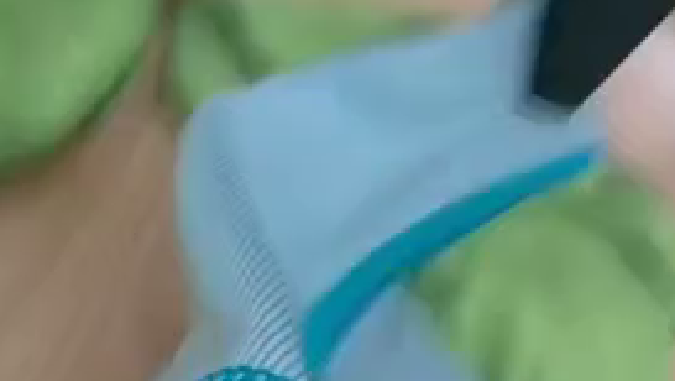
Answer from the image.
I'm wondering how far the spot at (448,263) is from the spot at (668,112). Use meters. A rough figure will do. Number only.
0.24
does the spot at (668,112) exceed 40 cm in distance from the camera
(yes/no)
yes
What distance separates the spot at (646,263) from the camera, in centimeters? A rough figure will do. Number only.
39
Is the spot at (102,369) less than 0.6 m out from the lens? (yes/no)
yes
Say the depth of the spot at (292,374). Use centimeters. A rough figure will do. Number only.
10
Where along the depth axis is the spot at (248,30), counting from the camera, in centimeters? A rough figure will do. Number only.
33
